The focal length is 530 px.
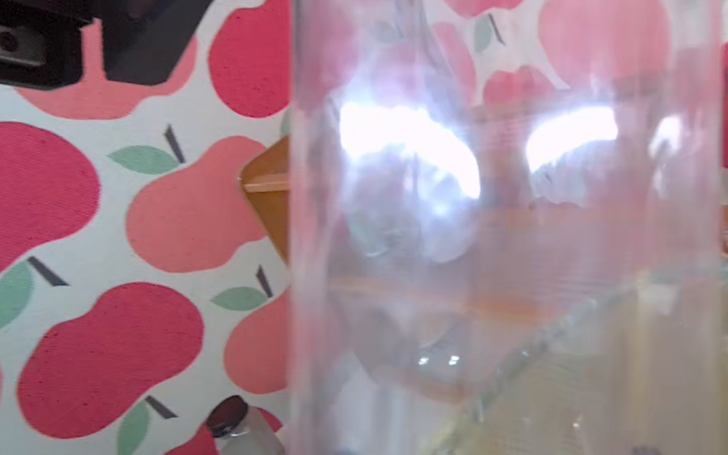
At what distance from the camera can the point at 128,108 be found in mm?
686

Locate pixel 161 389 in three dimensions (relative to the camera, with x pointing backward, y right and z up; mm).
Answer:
(-755, -238, -183)

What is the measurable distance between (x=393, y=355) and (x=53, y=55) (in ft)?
0.501

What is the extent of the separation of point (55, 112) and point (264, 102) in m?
0.220

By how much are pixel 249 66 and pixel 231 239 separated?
0.212m

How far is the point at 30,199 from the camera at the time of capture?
0.665 m

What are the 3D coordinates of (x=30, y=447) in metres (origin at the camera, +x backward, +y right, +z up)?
(-0.714, -0.354, -0.222)

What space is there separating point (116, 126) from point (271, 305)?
0.934ft

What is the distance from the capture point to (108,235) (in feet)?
2.294

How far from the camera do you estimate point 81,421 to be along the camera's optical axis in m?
0.728

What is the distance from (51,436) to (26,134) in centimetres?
31.9

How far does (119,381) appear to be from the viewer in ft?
2.412

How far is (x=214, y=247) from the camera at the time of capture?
0.750 metres

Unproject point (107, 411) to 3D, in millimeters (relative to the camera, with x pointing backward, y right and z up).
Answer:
(-736, -289, -198)

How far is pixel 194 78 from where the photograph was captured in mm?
709

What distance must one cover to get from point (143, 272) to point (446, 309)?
0.689 meters

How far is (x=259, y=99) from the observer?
74.5 centimetres

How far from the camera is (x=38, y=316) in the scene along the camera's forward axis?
2.258 ft
